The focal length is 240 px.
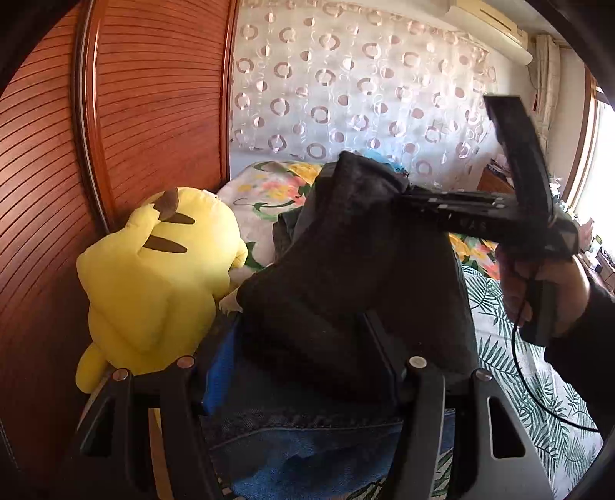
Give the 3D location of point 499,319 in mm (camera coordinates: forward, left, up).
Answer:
(239, -276, -83)

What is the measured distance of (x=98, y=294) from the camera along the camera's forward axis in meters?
0.243

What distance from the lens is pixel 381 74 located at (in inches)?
52.04

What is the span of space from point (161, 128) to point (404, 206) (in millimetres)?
653

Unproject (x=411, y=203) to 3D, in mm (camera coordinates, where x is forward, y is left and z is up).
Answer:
(210, -106, 54)

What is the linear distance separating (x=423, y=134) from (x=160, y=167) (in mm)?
1884

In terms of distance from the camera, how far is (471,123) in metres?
1.370

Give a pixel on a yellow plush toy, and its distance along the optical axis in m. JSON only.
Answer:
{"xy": [154, 277], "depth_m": 0.296}

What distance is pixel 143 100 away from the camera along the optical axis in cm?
38.9

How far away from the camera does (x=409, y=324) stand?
0.421 ft

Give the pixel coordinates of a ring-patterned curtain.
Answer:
(346, 96)

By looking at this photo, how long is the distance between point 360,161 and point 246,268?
1.248 feet

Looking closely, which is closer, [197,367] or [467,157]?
[197,367]

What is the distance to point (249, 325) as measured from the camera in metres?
0.121

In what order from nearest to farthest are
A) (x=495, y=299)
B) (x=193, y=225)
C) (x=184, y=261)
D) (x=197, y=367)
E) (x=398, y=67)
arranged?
(x=197, y=367), (x=495, y=299), (x=184, y=261), (x=193, y=225), (x=398, y=67)

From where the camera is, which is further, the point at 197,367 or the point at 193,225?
the point at 193,225

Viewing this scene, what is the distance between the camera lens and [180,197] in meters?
0.400

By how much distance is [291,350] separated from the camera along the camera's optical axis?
0.112 meters

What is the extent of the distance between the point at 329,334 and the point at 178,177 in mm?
762
